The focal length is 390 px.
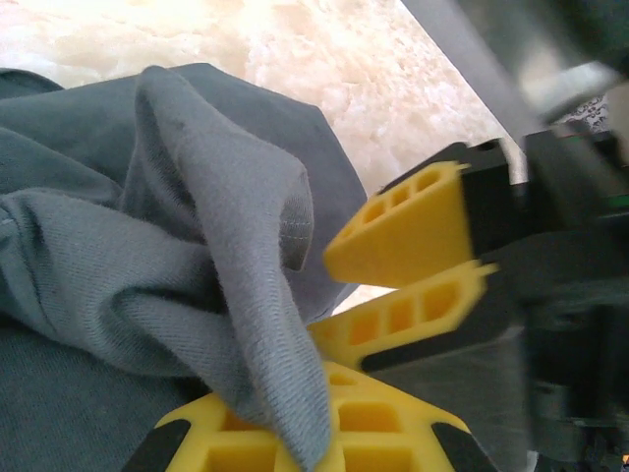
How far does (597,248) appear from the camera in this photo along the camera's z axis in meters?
0.079

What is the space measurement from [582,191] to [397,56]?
0.433 metres

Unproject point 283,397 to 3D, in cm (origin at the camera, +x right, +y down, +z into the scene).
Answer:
(-0.4, 2.4, 5.9)

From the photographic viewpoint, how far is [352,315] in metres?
0.112

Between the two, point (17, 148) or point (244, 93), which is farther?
point (244, 93)

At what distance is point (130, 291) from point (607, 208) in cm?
10.8

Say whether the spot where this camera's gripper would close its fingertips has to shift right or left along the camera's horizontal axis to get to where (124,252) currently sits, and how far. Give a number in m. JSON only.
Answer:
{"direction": "left", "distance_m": 0.041}

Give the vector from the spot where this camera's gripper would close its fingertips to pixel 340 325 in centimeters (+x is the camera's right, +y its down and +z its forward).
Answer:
(0.9, -0.9, 1.9)

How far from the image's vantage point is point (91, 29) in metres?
0.277

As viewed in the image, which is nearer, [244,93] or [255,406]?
[255,406]

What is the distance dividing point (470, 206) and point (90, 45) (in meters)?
0.281

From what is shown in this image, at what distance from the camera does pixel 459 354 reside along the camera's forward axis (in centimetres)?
8.1

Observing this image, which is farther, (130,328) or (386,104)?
(386,104)

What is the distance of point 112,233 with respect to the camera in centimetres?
8.8

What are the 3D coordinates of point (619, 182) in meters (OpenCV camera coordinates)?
(0.078, -0.014, 0.096)

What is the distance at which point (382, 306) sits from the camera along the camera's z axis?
0.348 ft

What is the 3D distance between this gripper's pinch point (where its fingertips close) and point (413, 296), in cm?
3.4

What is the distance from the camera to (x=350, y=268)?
0.523ft

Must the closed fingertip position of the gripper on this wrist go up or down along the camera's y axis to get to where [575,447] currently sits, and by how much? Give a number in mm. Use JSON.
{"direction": "down", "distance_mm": 21}

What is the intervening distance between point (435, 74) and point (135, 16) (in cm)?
36.3

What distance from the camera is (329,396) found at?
6.6 cm

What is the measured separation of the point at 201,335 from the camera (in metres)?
0.076

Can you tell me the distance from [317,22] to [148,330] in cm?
42.8

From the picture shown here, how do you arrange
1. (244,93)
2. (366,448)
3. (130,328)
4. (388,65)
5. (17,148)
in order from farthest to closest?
(388,65)
(244,93)
(17,148)
(130,328)
(366,448)

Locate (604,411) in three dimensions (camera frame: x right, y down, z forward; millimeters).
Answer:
(69, 40, 89)

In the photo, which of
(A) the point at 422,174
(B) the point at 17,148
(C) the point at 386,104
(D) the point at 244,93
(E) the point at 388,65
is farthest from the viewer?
(E) the point at 388,65
